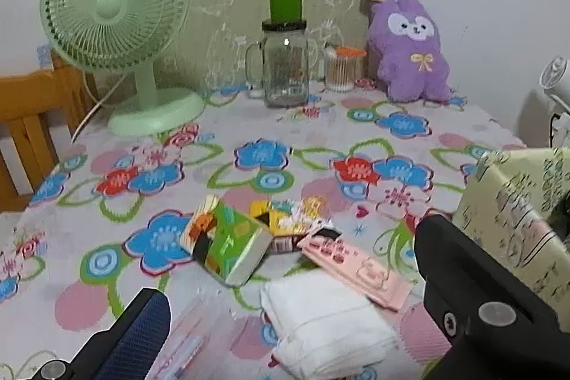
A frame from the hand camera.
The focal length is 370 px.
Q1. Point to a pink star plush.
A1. Can't see any pink star plush

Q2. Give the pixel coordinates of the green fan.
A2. (118,23)

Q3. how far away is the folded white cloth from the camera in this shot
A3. Around 8.8 in

